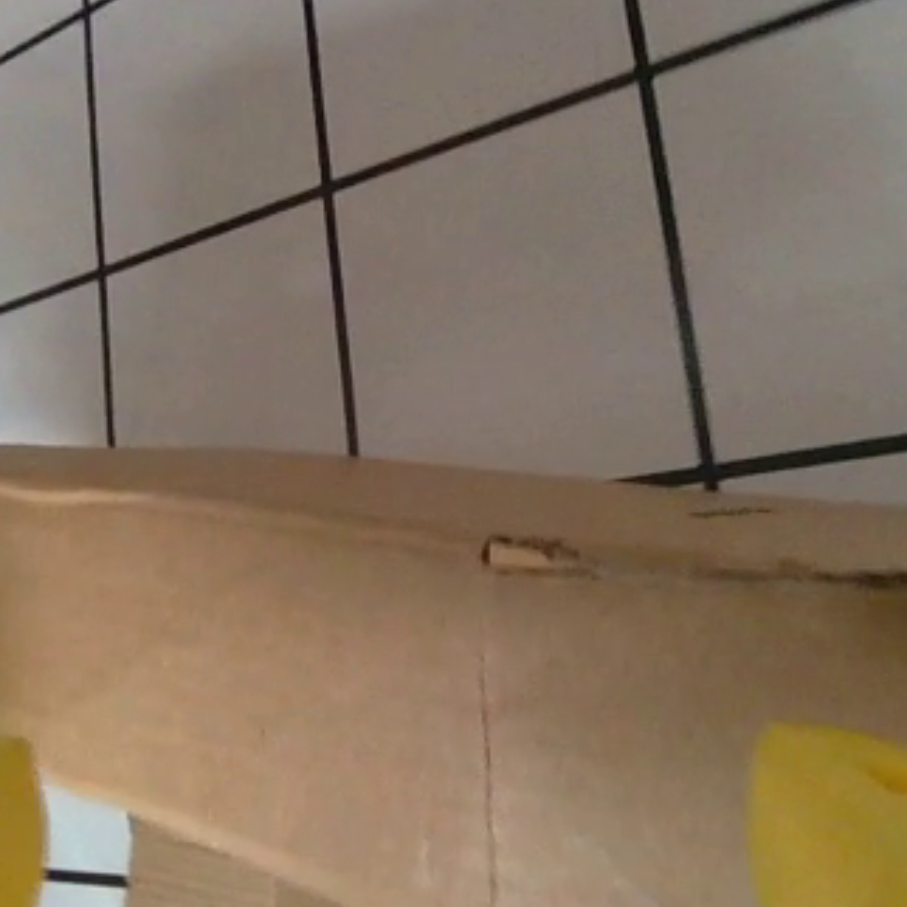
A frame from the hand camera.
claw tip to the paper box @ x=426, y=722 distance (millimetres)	28
